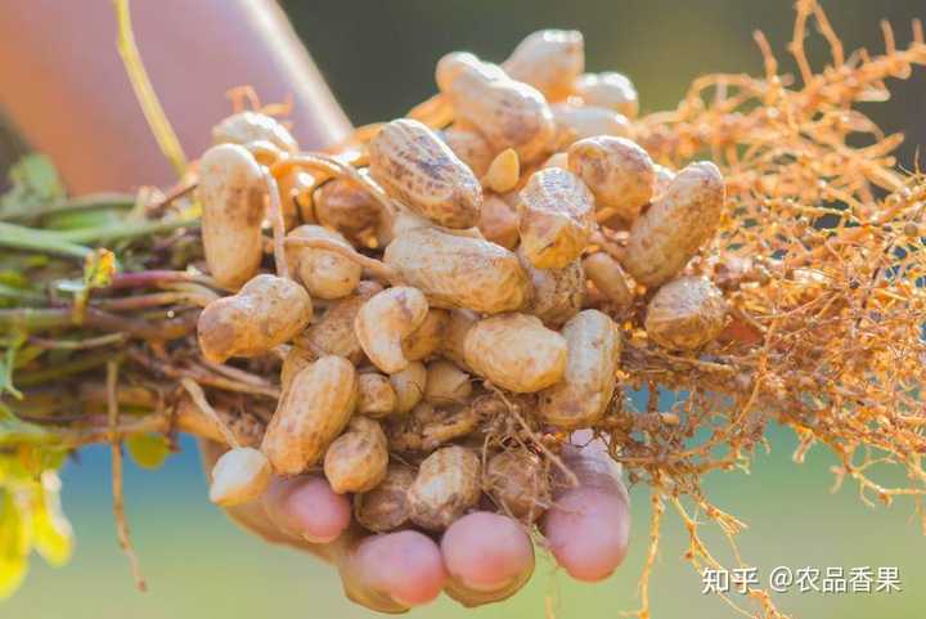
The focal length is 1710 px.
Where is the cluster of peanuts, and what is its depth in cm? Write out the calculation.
Pixel: (449, 281)
Opposite edges: (214, 470), (711, 165)
Size in the image = sqrt((711 - 214)**2 + (470 - 165)**2) = 583 px
Actual size ~ 14.3 cm
Depth = focal length * actual size / size in the image = 1710 * 14.3 / 583 = 41.9 cm
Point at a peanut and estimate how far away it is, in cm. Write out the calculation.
Pixel: (458, 270)
Opposite edges: (386, 247), (527, 292)
Size in the image = sqrt((527 - 386)**2 + (292 - 247)**2) = 148 px
Actual size ~ 3.5 cm
Depth = focal length * actual size / size in the image = 1710 * 3.5 / 148 = 40.4 cm
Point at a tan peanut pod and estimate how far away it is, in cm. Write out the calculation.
Pixel: (232, 214)
Opposite edges: (228, 144), (234, 287)
Size in the image = sqrt((234 - 228)**2 + (287 - 144)**2) = 143 px
Actual size ~ 3.6 cm
Depth = focal length * actual size / size in the image = 1710 * 3.6 / 143 = 43.0 cm
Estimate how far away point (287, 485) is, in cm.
42.2
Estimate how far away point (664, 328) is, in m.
0.412
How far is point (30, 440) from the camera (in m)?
0.470
